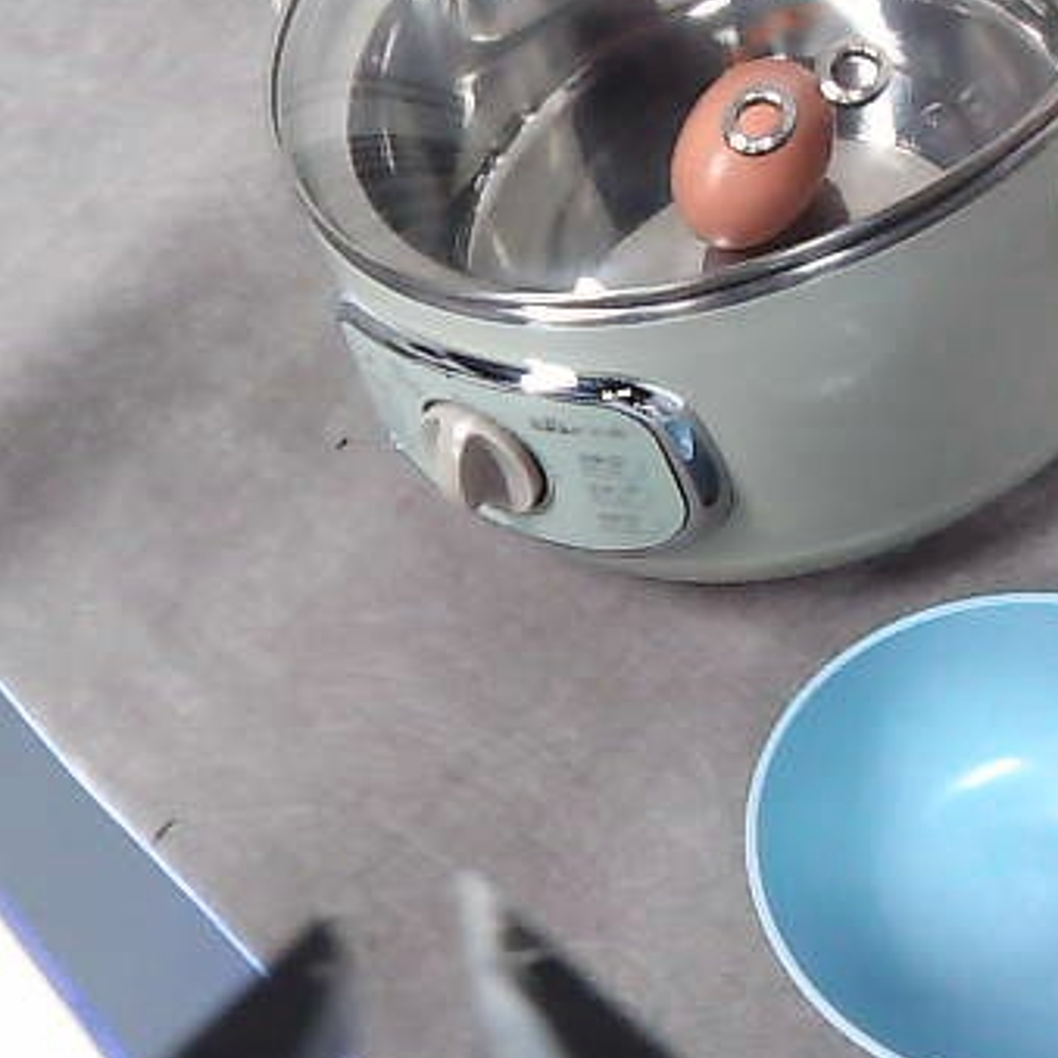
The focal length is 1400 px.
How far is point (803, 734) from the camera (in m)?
0.347
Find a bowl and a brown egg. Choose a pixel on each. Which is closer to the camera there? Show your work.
Bowl: at (1043, 831), depth: about 35.4 cm
Brown egg: at (753, 148), depth: about 39.0 cm
Depths: 35.4 < 39.0
Answer: bowl
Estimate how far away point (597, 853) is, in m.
0.407
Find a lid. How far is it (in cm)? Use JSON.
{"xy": [482, 85], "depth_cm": 45.0}
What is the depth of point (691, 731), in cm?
41.4
